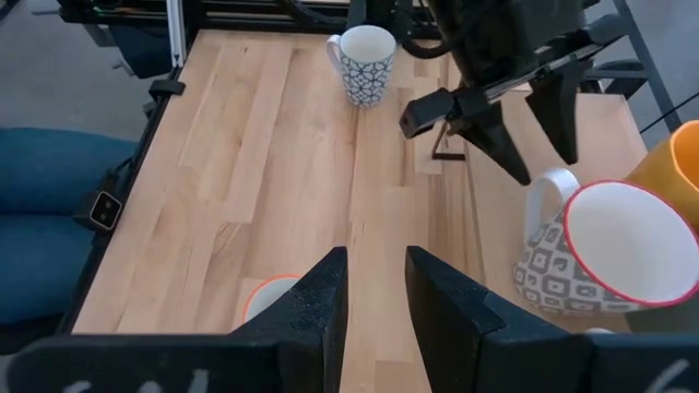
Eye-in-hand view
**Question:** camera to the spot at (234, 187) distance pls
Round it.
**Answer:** roughly 54 centimetres

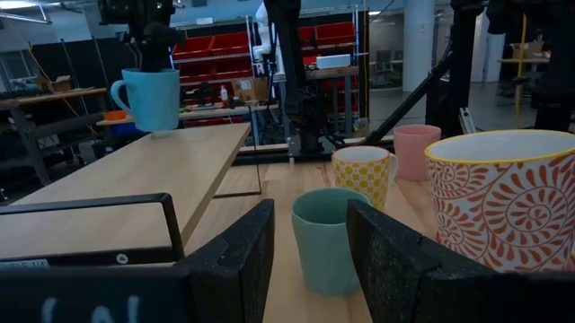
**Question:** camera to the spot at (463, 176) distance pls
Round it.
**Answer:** roughly 18 centimetres

